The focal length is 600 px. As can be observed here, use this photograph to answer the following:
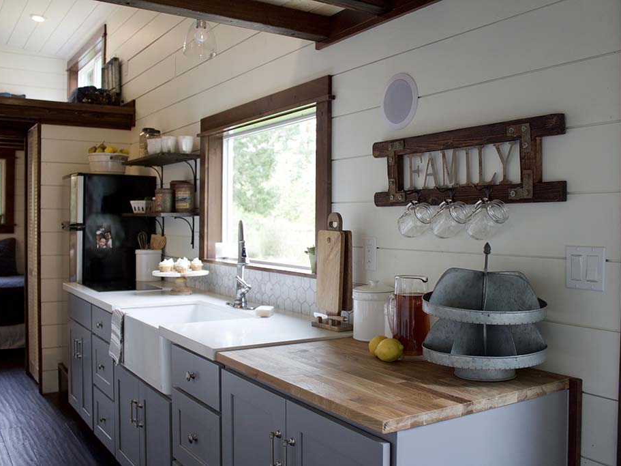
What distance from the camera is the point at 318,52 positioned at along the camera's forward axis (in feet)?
8.57

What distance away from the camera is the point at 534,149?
1665 mm

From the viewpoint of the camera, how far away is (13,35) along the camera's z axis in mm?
5815

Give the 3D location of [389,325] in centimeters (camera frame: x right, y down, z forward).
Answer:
(26, 30, 197)

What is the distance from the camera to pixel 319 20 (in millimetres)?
2467

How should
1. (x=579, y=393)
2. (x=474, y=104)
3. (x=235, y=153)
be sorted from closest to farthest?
1. (x=579, y=393)
2. (x=474, y=104)
3. (x=235, y=153)

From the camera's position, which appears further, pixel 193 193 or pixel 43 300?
pixel 43 300

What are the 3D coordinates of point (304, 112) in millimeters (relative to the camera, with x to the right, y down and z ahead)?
(-28, -560, 2815)

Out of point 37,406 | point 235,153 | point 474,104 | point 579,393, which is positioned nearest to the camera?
point 579,393

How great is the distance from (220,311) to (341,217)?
0.91m

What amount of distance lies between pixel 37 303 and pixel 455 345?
12.9ft

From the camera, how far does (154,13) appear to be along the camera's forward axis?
4.14m

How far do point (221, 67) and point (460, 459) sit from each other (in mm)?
2606

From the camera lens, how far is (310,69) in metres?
2.66

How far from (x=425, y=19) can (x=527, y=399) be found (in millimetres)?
1277

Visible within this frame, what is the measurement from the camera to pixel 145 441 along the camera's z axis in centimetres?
270

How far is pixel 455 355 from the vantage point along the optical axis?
60.9 inches

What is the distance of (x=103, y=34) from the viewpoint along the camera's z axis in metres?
5.24

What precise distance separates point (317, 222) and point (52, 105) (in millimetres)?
2930

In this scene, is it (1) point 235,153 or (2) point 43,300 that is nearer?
(1) point 235,153

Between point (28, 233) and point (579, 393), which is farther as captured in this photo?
point (28, 233)

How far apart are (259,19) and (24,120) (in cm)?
300

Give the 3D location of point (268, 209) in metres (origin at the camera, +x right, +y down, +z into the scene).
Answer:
(-0.23, -0.12, 3.23)
